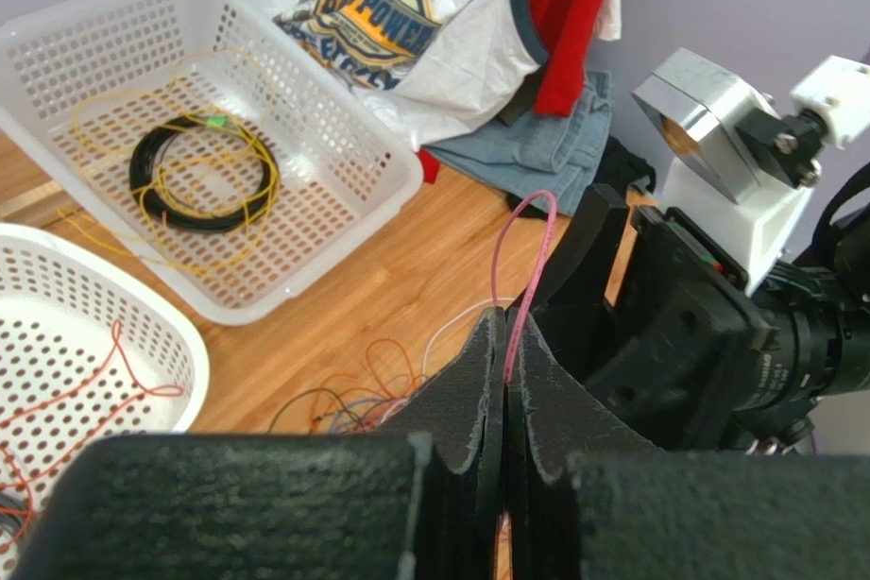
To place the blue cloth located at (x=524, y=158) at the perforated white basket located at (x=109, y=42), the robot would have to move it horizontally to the left in the image.
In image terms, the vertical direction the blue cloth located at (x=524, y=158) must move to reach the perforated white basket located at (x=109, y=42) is up.
